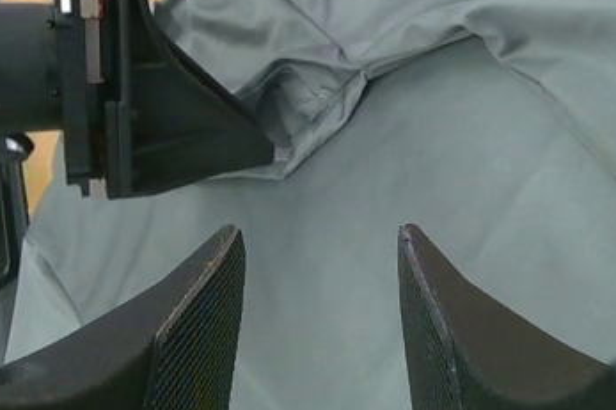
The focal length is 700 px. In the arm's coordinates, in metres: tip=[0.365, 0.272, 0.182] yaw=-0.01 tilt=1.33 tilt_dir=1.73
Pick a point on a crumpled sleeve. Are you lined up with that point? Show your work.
Crumpled sleeve: at (281, 29)
Spot straight below the gripper: (560, 330)
Offset right in the picture ≈ -0.140 m
Offset up in the picture ≈ 0.187 m
Picture right, in the arm's axes = (cos(yaw), sin(yaw)) = (cos(-0.01), sin(-0.01)) = (1.000, -0.010)
Picture up, in the arm's axes = (-sin(yaw), cos(yaw)) = (0.010, 1.000)
Move = offset right × picture right + offset up × picture up = -0.140 × (1.000, -0.010) + 0.187 × (0.010, 1.000) = (-0.138, 0.188) m
Target = tip + move = (0.365, 0.272) + (-0.138, 0.188) = (0.227, 0.460) m
Length of the move = √((-0.138)² + 0.188²) = 0.233 m
Lined up (within 0.02 m)? 0.233 ≥ 0.02, so no
